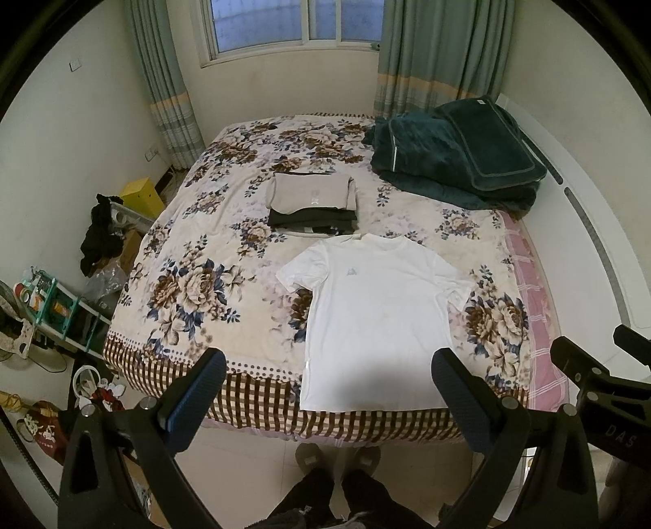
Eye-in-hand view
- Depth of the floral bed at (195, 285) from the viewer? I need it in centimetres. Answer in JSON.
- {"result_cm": 79.3}
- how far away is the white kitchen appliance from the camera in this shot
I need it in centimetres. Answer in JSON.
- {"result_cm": null}
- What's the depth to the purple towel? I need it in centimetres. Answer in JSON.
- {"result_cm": null}
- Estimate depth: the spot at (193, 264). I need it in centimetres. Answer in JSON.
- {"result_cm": 83.7}
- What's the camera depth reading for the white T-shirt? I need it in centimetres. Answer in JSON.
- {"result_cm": 74.7}
